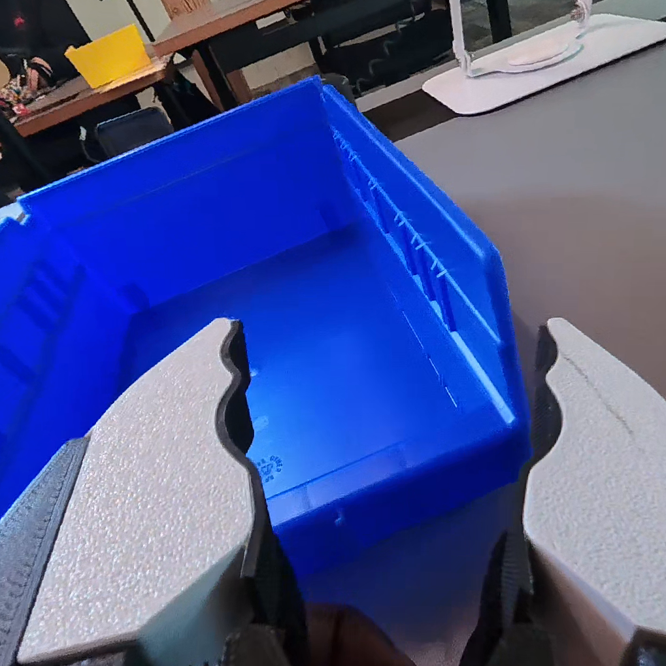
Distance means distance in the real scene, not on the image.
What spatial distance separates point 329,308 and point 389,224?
85mm

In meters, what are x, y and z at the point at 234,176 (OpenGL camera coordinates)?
(-0.065, 0.107, -0.382)

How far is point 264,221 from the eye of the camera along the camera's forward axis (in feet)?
1.31

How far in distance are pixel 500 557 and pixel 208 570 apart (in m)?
0.14

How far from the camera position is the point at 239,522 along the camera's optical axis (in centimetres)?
7.4

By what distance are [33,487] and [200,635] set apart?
0.119 feet

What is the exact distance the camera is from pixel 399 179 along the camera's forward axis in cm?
20.7

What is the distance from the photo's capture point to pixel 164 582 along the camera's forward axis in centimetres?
6.7

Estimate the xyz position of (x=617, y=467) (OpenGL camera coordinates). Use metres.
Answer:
(0.044, -0.021, -0.076)

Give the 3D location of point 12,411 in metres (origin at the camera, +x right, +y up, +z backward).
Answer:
(-0.144, -0.037, -0.260)

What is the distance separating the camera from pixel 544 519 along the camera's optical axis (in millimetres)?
69

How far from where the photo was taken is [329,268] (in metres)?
0.37

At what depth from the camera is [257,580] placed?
0.233ft

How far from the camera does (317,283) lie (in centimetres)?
35.9

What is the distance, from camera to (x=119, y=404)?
0.10 meters
